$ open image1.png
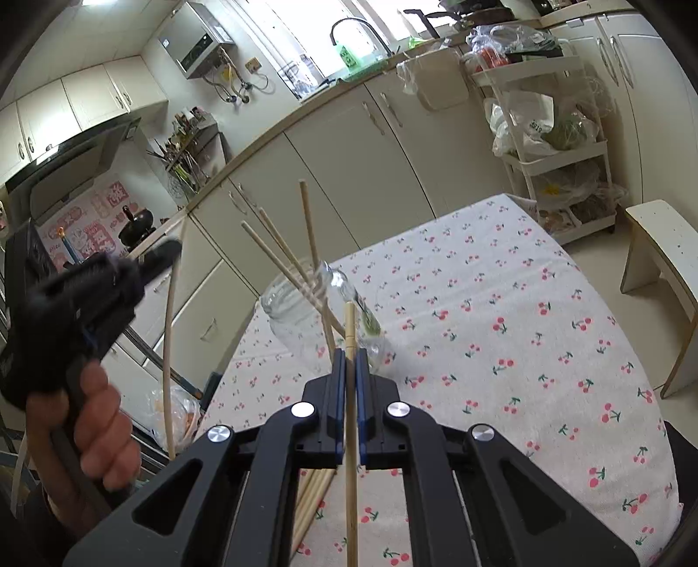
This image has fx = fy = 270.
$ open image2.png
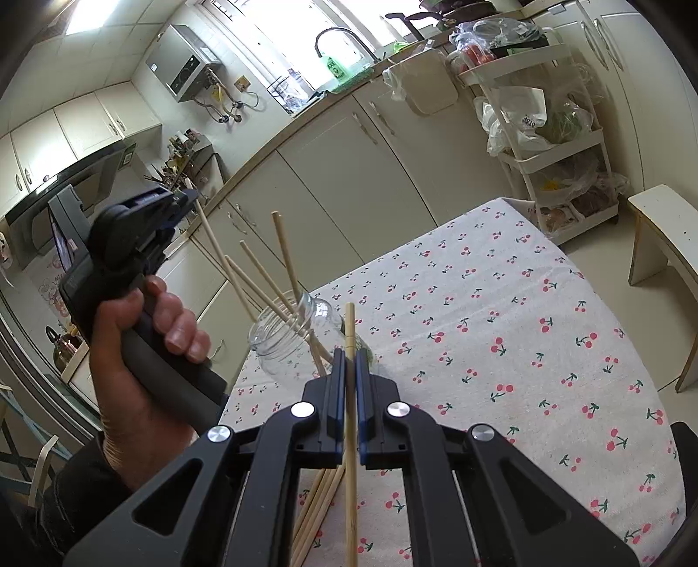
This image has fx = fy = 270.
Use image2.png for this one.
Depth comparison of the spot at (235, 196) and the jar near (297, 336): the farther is the spot at (235, 196).
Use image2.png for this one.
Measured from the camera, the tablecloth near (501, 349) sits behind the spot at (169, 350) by 5.7 centimeters.
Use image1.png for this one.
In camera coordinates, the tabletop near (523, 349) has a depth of 18.4 centimeters.
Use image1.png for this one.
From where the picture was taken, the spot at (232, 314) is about 138.8 centimeters away.
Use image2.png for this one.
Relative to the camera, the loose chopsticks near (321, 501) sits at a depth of 17.8 centimeters.
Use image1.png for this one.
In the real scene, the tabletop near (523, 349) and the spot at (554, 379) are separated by 4.1 centimeters, point to point.
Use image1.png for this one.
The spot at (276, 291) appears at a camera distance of 22.9 centimeters.
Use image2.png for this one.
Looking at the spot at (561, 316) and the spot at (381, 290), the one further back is the spot at (381, 290).
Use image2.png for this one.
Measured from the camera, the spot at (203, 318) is 123.0 centimeters away.
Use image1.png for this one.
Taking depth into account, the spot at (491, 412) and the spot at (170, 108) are 232.4 centimeters apart.
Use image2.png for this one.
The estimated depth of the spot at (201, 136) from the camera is 138.0 centimeters.
